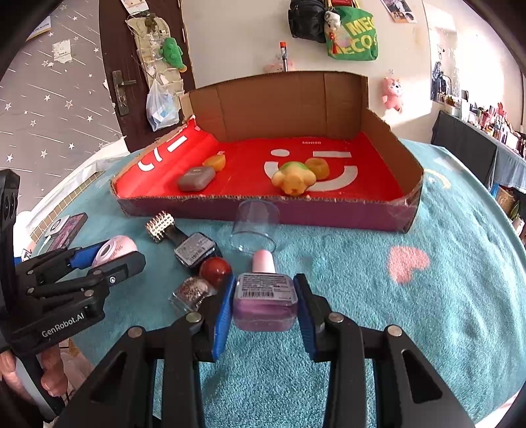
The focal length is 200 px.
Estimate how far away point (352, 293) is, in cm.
13.9
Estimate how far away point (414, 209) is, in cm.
13.9
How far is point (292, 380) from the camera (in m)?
0.10
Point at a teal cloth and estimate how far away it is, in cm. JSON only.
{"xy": [256, 389], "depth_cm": 9.6}
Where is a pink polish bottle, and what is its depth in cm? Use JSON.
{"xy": [265, 299], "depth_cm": 9.9}
